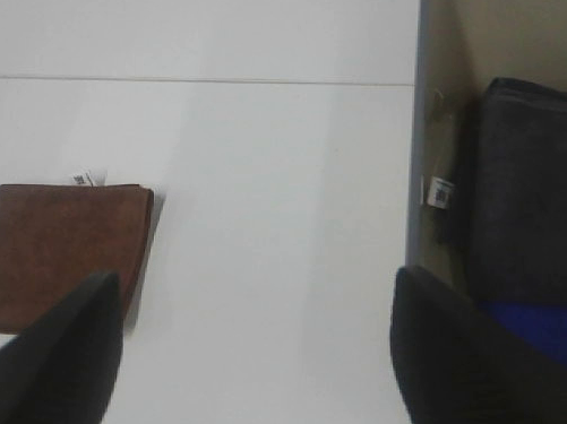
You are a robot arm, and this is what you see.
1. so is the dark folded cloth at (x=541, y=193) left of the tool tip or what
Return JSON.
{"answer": false}
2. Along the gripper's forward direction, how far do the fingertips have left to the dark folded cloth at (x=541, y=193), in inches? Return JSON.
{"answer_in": 12.3}
